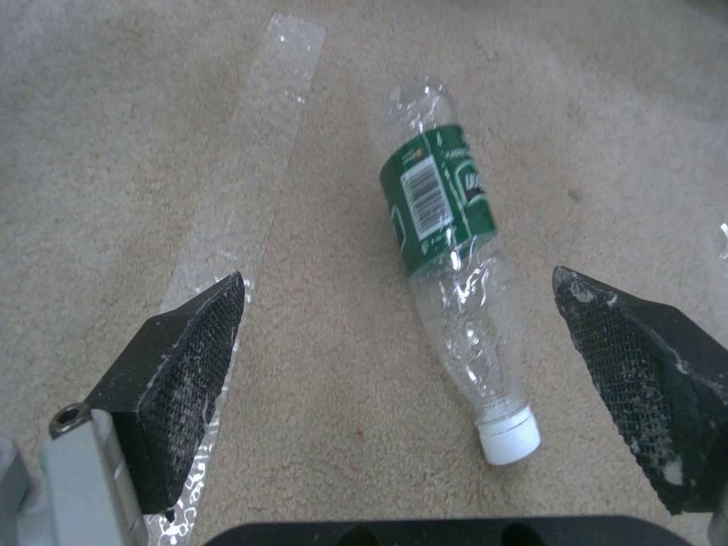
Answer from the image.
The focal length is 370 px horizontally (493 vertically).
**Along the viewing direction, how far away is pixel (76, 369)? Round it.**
0.19 m

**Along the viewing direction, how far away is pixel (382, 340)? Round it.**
0.24 m

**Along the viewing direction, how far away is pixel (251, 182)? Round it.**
0.26 m

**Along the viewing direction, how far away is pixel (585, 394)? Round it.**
0.26 m

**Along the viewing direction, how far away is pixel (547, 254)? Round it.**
0.30 m

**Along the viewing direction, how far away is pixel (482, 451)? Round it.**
0.23 m

